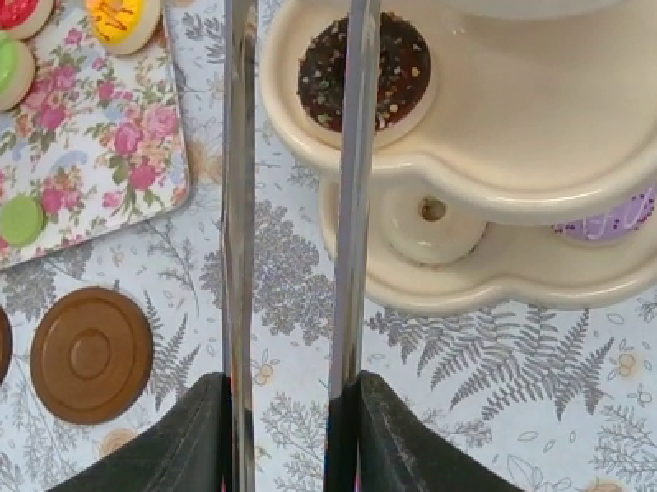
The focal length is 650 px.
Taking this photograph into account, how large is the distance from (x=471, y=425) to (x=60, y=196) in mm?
390

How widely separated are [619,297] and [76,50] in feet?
1.634

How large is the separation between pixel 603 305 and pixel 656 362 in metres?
0.046

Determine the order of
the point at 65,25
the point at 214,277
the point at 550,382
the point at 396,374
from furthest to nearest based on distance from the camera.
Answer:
the point at 65,25
the point at 214,277
the point at 396,374
the point at 550,382

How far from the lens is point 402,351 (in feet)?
1.448

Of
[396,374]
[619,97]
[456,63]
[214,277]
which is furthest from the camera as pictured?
[214,277]

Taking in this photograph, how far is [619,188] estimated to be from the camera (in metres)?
0.287

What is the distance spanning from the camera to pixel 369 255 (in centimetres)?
45.6

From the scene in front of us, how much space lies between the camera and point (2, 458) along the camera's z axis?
50.9 cm

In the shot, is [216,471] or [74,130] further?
[74,130]

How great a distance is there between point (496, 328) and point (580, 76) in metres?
0.174

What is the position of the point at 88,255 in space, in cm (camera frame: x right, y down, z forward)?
(-20.2, 0.8, 53.7)

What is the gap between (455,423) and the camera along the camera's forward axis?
1.373 feet

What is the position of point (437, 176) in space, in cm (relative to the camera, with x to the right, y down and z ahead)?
(5.0, -3.1, 30.6)

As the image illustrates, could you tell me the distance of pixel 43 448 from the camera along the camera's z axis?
0.500 metres

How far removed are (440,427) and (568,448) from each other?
7.9 centimetres

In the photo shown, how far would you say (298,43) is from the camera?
14.03 inches

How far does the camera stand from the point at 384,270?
450mm

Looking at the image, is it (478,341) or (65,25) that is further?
(65,25)

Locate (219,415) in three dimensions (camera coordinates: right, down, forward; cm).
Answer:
(-2.0, 3.1, 11.4)

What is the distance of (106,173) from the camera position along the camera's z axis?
550 millimetres

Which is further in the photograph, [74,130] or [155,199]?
[74,130]

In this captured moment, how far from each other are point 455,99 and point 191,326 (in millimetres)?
270
